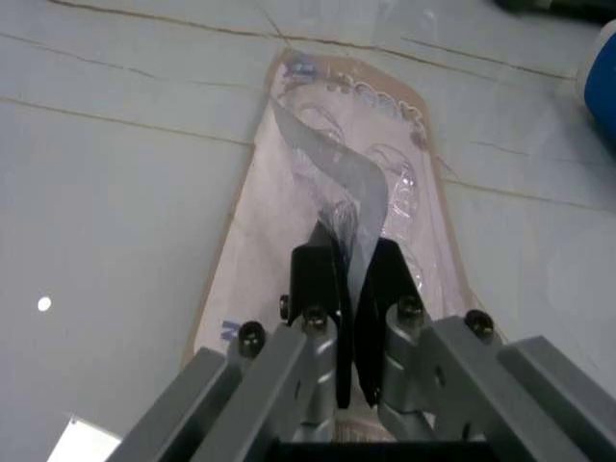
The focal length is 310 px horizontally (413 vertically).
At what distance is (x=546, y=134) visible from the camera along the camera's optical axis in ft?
0.763

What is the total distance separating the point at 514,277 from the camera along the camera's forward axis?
15.2 cm

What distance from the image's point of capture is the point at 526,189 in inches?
7.57

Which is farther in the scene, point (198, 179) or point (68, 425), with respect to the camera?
point (198, 179)

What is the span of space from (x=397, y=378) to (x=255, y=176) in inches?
3.91

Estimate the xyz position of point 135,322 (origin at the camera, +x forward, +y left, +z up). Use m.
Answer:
(0.112, 0.062, -0.024)

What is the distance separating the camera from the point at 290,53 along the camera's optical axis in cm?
23.4

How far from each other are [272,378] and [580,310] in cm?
16.0

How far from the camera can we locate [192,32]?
22.9 centimetres

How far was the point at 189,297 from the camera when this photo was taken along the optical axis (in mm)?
121

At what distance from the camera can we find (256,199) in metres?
0.151

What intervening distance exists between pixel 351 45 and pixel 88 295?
0.229 metres

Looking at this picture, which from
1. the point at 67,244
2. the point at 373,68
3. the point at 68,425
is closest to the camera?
the point at 68,425

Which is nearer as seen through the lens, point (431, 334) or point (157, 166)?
point (431, 334)

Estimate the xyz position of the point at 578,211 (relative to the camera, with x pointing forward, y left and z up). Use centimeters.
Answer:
(18.9, -16.7, 1.0)

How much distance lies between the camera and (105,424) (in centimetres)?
9.5
